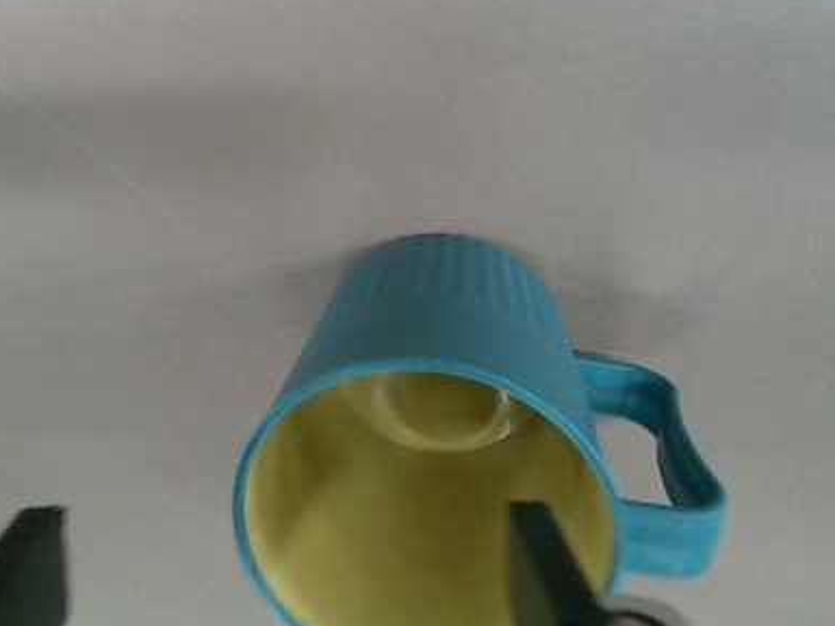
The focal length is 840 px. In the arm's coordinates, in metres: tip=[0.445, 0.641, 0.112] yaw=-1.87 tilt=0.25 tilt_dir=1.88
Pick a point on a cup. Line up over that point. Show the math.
Cup: pixel (439, 401)
Where the gripper would land: (376, 315)
Offset right in the picture ≈ 0.022 m
Offset up in the picture ≈ -0.021 m
Picture right, in the arm's axes = (cos(yaw), sin(yaw)) = (cos(-1.87), sin(-1.87)) = (-0.295, -0.956)
Picture up, in the arm's axes = (-sin(yaw), cos(yaw)) = (0.956, -0.295)
Move = offset right × picture right + offset up × picture up = 0.022 × (-0.295, -0.956) + (-0.021) × (0.956, -0.295) = (-0.027, -0.015) m
Target = tip + move = (0.445, 0.641) + (-0.027, -0.015) = (0.418, 0.626) m
Length of the move = √((-0.027)² + (-0.015)²) = 0.031 m
Lined up before the move (within 0.02 m)? 0.031 ≥ 0.02, so no
